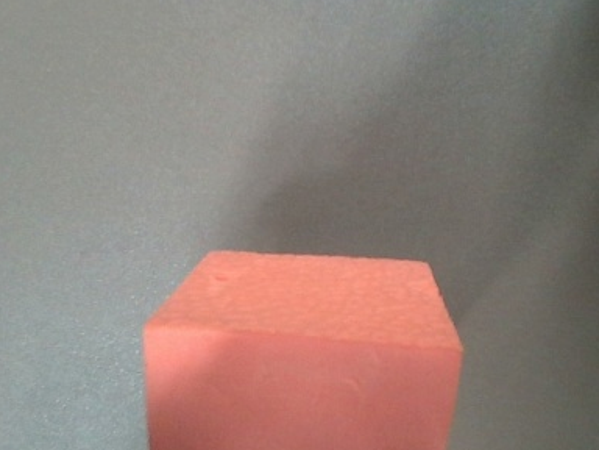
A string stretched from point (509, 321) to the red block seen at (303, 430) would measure twelve centimetres.
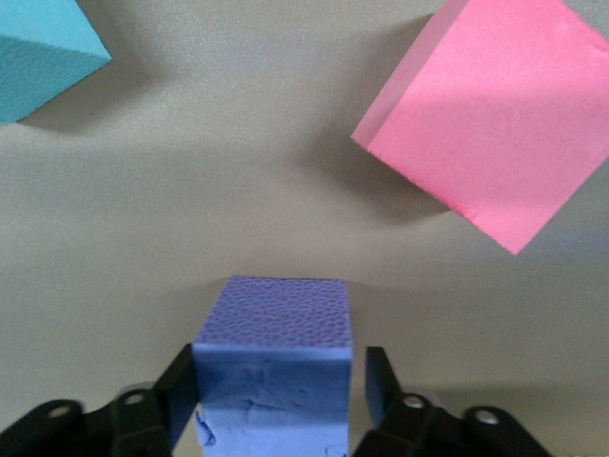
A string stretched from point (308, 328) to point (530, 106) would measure eleven centimetres.
